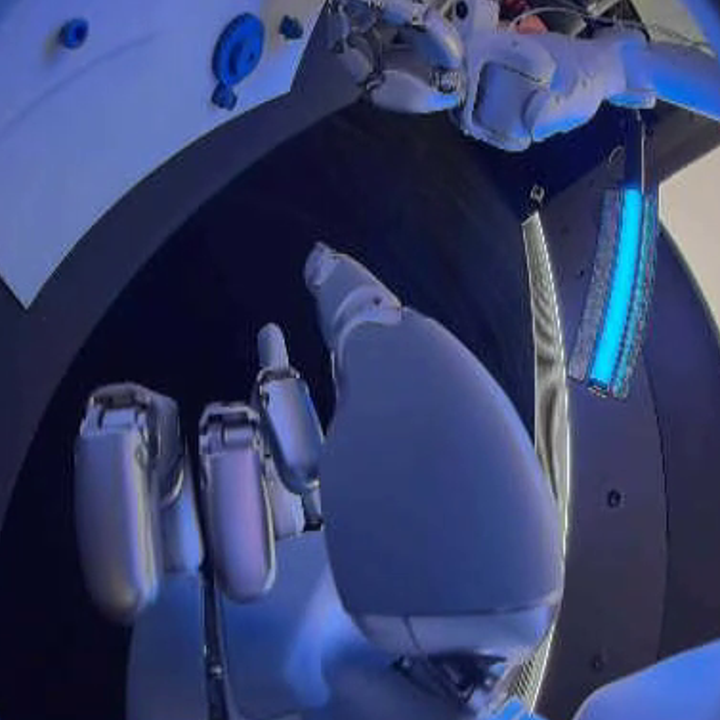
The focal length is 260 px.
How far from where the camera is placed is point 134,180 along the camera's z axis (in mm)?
157

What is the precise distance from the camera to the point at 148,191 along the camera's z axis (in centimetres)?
19.1

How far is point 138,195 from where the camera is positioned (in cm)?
18.0

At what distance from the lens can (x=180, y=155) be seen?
20.7cm

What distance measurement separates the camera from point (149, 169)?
168 millimetres

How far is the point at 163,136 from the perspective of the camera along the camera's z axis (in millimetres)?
159

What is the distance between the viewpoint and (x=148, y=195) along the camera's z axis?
0.637 ft

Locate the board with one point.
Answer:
(105, 132)
